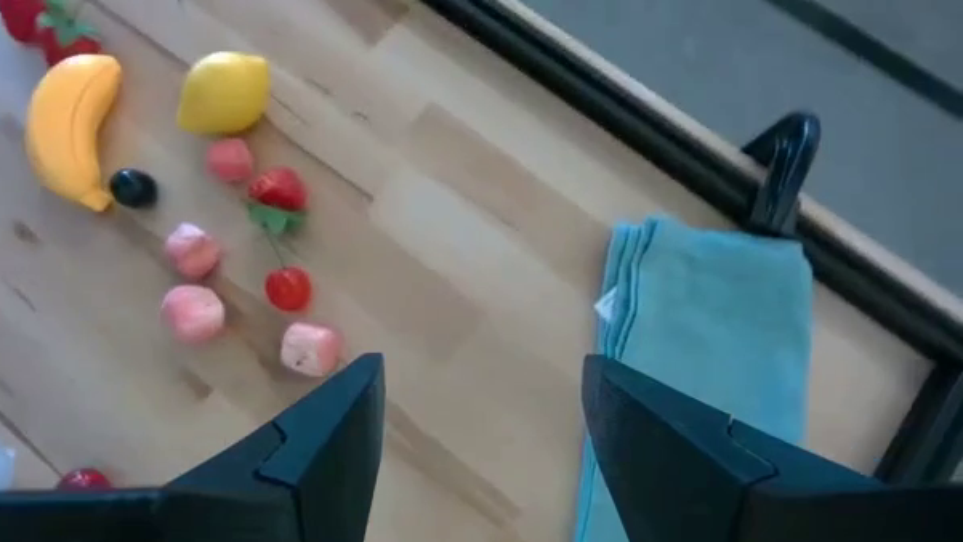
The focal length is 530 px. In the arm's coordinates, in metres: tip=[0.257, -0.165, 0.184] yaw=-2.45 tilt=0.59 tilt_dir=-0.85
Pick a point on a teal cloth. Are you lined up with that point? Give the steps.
Teal cloth: at (694, 343)
Spot straight below the gripper: (472, 396)
Error right in the picture ≈ 0.127 m
Error up in the picture ≈ 0.029 m
Picture right, in the arm's axes = (cos(yaw), sin(yaw)) = (cos(-2.45), sin(-2.45)) = (-0.770, -0.638)
Picture up, in the arm's axes = (-sin(yaw), cos(yaw)) = (0.638, -0.770)
Move = error right * picture right + error up * picture up = 0.127 * (-0.770, -0.638) + 0.029 * (0.638, -0.770) = (-0.079, -0.103) m
New position = tip + move = (0.257, -0.165) + (-0.079, -0.103) = (0.178, -0.268) m
Length of the move = sqrt((-0.079)^2 + (-0.103)^2) = 0.130 m
Lined up (within 0.02 m)? 0.130 >= 0.02, so no
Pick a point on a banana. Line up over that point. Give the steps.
Banana: at (71, 106)
Spot straight below the gripper: (472, 396)
Error right in the picture ≈ -0.233 m
Error up in the picture ≈ 0.162 m
Picture right, in the arm's axes = (cos(yaw), sin(yaw)) = (cos(-2.45), sin(-2.45)) = (-0.770, -0.638)
Picture up, in the arm's axes = (-sin(yaw), cos(yaw)) = (0.638, -0.770)
Move = error right * picture right + error up * picture up = -0.233 * (-0.770, -0.638) + 0.162 * (0.638, -0.770) = (0.283, 0.024) m
New position = tip + move = (0.257, -0.165) + (0.283, 0.024) = (0.540, -0.141) m
Length of the move = sqrt(0.283^2 + 0.024^2) = 0.284 m
Lined up before the move (within 0.02 m)? 0.284 >= 0.02, so no
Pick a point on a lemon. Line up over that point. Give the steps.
Lemon: at (223, 90)
Spot straight below the gripper: (472, 396)
Error right in the picture ≈ -0.142 m
Error up in the picture ≈ 0.168 m
Picture right, in the arm's axes = (cos(yaw), sin(yaw)) = (cos(-2.45), sin(-2.45)) = (-0.770, -0.638)
Picture up, in the arm's axes = (-sin(yaw), cos(yaw)) = (0.638, -0.770)
Move = error right * picture right + error up * picture up = -0.142 * (-0.770, -0.638) + 0.168 * (0.638, -0.770) = (0.217, -0.039) m
New position = tip + move = (0.257, -0.165) + (0.217, -0.039) = (0.474, -0.204) m
Length of the move = sqrt(0.217^2 + (-0.039)^2) = 0.220 m
Lined up before the move (within 0.02 m)? 0.220 >= 0.02, so no
